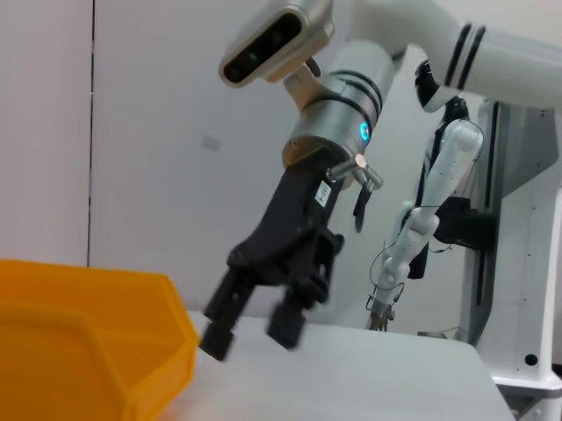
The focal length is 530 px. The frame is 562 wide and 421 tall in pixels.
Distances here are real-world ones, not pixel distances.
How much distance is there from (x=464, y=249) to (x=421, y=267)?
363 millimetres

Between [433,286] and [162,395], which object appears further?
[433,286]

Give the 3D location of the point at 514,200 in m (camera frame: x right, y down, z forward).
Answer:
(0.836, -0.044, 1.890)

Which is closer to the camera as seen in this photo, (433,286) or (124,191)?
(124,191)

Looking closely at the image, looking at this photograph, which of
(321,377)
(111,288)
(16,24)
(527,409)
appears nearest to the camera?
(111,288)

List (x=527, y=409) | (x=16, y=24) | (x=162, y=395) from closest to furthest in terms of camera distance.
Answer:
(x=162, y=395)
(x=16, y=24)
(x=527, y=409)

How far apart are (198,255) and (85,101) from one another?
29.6 centimetres

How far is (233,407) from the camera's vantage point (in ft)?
1.65

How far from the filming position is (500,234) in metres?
1.91

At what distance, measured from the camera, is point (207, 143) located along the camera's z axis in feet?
2.69

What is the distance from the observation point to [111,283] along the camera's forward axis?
0.51 meters

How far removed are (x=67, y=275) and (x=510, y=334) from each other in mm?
1784

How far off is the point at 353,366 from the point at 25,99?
1.726ft

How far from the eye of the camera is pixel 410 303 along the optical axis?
2.38 metres

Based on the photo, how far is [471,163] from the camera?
6.061 feet

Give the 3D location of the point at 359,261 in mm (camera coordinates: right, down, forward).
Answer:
(361, 211, 2295)

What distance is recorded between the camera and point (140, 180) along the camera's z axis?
0.84 metres

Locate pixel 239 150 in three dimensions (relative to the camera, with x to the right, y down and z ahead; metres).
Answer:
(-0.055, -0.095, 0.812)

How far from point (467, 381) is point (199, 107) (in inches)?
20.73

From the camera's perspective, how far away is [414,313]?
7.819 feet

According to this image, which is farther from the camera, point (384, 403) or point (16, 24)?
point (16, 24)

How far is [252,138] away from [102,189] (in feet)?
0.83

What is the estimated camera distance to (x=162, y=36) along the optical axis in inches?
32.38
